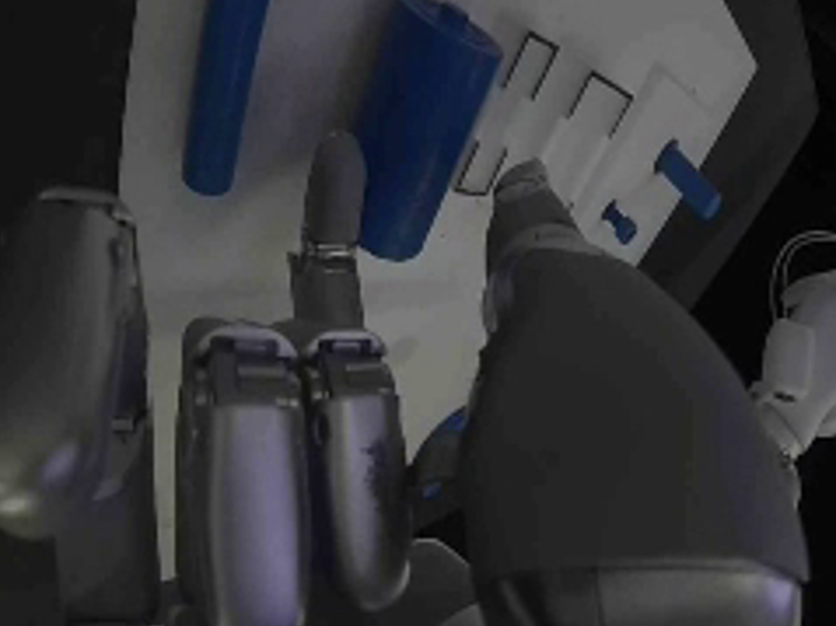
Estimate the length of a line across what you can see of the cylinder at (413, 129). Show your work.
Physical size ≈ 3.0 cm
Opposite edges: (363, 114), (466, 146)
Size in the image = √((466 - 363)² + (146 - 114)²) = 108 px
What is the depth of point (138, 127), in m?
0.11
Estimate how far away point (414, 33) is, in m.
0.11
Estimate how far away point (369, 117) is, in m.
0.13
